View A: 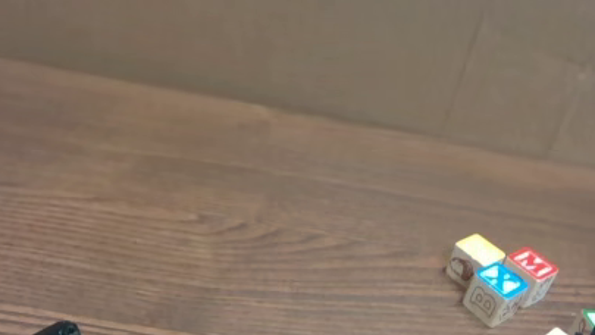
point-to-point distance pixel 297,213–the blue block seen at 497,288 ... 17.6 centimetres
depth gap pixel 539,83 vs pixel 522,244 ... 14.5 centimetres
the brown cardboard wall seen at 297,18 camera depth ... 57.4 centimetres
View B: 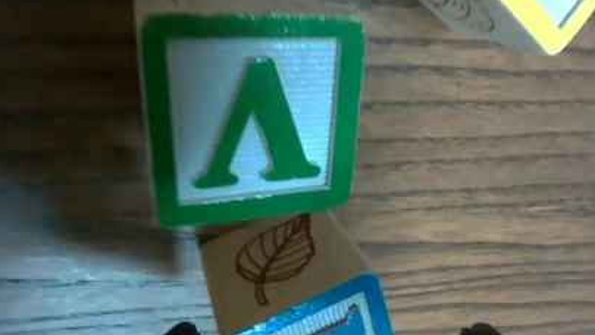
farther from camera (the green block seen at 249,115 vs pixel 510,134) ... pixel 510,134
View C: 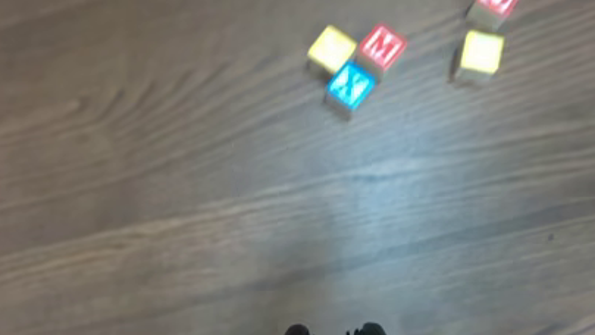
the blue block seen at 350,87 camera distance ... 38.8 centimetres
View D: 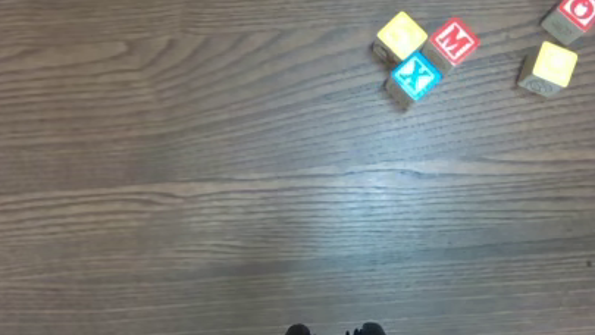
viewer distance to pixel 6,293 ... 38.7 centimetres
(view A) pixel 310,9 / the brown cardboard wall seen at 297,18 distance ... 1.9 centimetres
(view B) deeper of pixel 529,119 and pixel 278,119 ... pixel 529,119
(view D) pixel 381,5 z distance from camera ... 41.0 centimetres
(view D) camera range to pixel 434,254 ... 38.0 centimetres
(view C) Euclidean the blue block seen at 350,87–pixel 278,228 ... 13.1 centimetres
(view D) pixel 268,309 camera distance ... 37.9 centimetres
